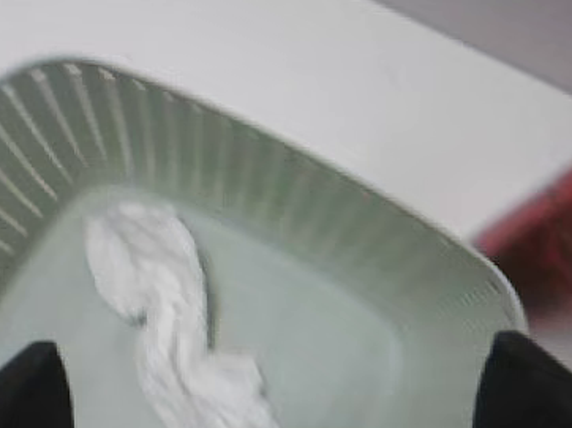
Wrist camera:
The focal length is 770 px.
- Is the closest approach of the TCP's axis to the basket at pixel (272, 381) within 50 millimetres? (yes/no)
- no
- Determine the axial distance between the fingertips and the basket at pixel (272, 381). I need it in millimeters.
- 194 millimetres
